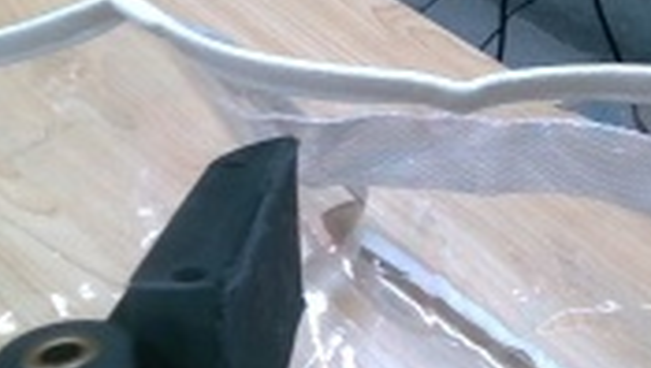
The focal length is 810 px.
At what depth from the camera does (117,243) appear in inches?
15.24

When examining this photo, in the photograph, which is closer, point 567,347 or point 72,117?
point 567,347

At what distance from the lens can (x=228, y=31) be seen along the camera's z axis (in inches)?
19.40

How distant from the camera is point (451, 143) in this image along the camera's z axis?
23.1 cm

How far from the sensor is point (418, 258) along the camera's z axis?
0.378m

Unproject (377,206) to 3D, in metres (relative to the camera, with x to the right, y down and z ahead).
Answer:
(0.026, 0.011, 0.399)

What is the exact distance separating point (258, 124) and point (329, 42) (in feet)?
0.884

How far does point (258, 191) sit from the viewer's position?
90 mm

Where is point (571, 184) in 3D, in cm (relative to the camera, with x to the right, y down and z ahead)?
(7.3, 0.0, 23.6)

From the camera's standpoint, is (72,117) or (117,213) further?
(72,117)

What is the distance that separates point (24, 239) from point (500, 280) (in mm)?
218

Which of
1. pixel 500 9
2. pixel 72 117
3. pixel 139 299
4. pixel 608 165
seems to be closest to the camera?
pixel 139 299

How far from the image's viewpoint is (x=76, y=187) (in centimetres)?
41.0

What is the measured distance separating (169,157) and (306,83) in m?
0.246

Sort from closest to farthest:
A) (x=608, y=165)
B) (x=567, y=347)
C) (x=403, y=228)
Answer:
(x=608, y=165) < (x=567, y=347) < (x=403, y=228)

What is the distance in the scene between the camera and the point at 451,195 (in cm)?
40.5

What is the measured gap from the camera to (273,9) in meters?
0.508

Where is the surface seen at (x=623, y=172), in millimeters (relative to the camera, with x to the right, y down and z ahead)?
(85, -3, 224)

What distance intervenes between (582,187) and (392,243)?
0.156m

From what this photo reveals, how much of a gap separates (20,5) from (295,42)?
6.63 inches

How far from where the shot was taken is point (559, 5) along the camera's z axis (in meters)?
1.586

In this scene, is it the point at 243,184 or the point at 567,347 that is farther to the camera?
the point at 567,347

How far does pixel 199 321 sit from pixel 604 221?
0.355 m
